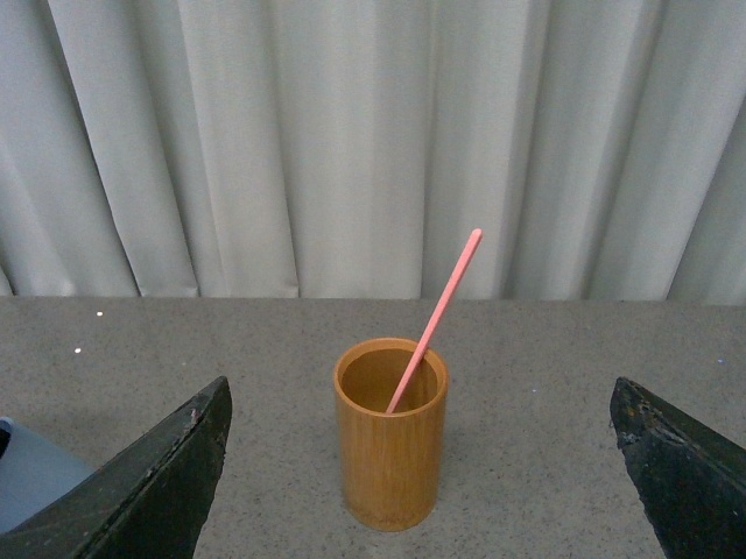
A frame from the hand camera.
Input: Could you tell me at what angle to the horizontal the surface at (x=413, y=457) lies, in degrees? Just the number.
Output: 89
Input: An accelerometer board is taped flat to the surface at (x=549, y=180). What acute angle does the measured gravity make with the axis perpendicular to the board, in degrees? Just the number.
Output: 89
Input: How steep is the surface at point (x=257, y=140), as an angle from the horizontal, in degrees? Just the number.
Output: 90
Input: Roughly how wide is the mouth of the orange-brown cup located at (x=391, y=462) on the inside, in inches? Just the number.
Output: 2.9
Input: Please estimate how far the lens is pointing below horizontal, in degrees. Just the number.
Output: 31
